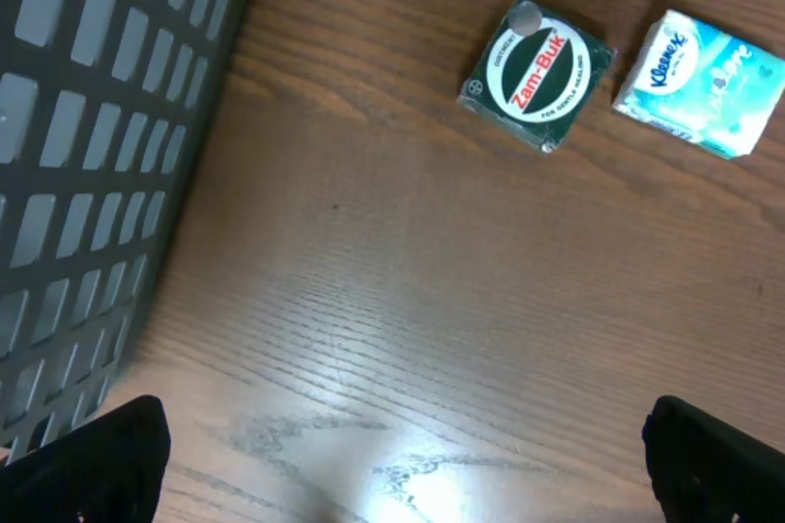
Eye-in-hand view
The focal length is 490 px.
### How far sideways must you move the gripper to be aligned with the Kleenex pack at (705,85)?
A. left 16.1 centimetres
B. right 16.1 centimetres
B.

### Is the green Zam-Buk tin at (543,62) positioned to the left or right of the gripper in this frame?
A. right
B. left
A.

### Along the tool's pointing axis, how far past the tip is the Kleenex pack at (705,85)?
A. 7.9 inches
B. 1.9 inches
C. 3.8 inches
A.

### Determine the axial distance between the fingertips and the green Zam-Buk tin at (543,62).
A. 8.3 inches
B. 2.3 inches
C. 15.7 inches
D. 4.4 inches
A.

